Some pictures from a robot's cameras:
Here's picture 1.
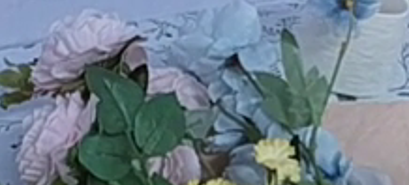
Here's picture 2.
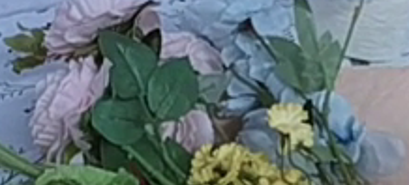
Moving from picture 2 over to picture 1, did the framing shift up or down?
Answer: Up.
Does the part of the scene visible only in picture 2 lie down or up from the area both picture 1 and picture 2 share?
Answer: Down.
